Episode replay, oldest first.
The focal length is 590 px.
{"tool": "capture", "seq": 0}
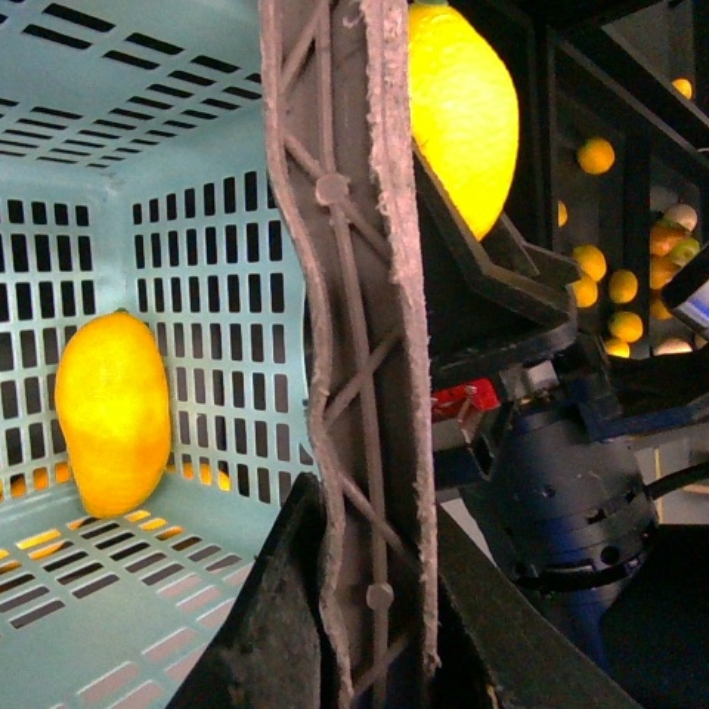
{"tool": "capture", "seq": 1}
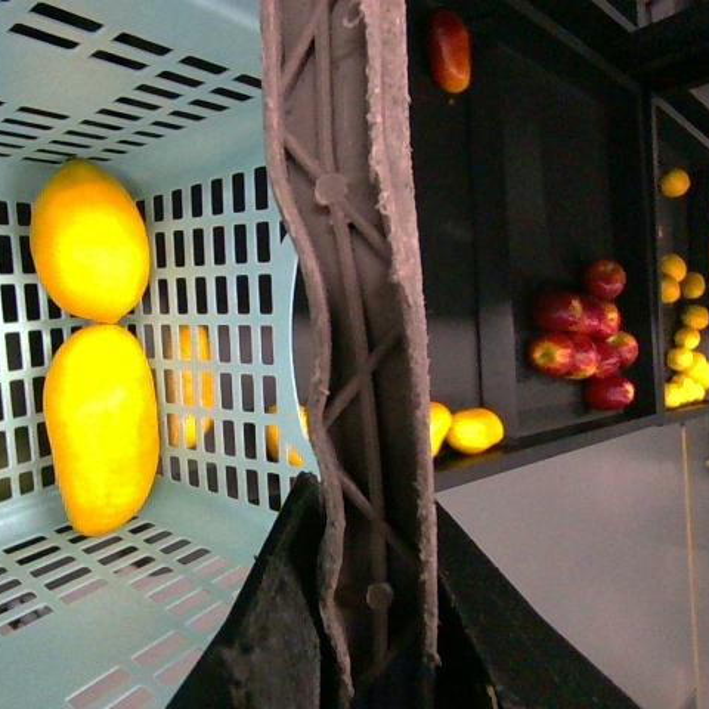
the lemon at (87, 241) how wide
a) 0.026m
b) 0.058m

b

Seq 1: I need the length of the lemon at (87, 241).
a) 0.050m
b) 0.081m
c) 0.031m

b

